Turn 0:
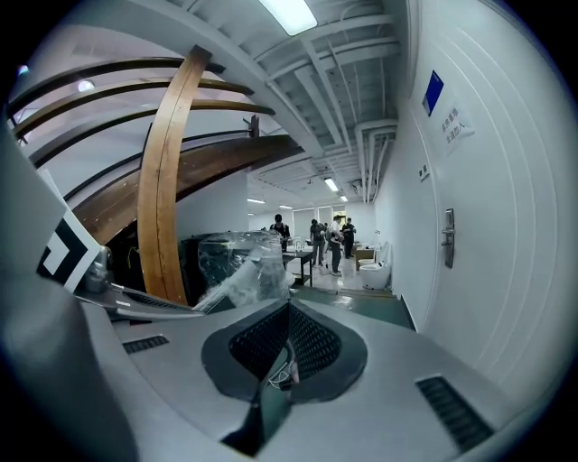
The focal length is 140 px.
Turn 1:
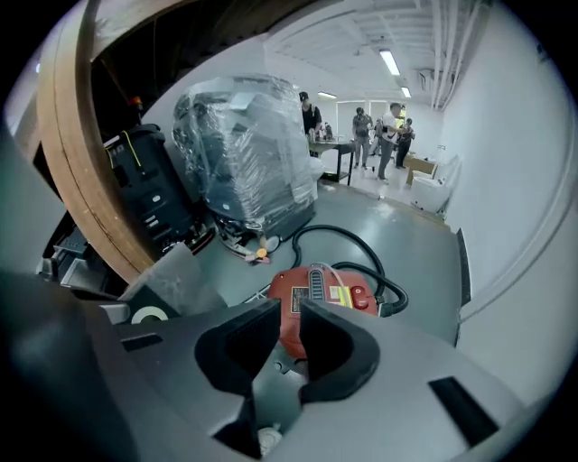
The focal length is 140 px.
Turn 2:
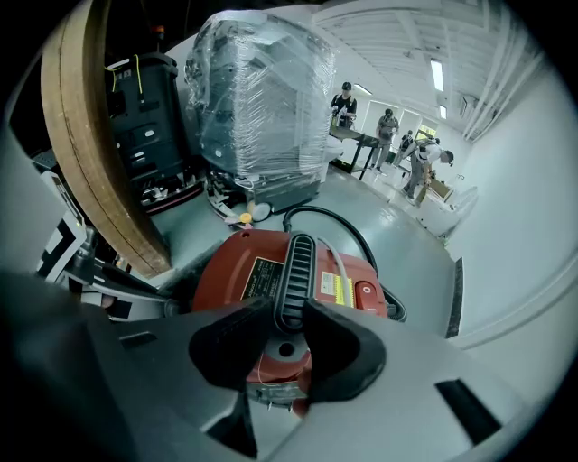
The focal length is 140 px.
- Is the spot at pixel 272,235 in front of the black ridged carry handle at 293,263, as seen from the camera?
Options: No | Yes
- No
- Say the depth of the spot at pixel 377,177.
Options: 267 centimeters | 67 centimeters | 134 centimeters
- 267 centimeters
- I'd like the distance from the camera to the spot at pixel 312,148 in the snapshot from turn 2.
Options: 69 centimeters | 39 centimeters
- 69 centimeters
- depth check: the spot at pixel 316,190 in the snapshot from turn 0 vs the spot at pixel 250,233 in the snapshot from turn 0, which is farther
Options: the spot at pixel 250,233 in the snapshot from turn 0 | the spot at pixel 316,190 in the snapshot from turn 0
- the spot at pixel 316,190 in the snapshot from turn 0
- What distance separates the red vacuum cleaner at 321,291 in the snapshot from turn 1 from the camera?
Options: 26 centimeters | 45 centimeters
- 26 centimeters
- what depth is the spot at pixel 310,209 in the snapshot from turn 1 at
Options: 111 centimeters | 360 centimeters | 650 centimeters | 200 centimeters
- 111 centimeters
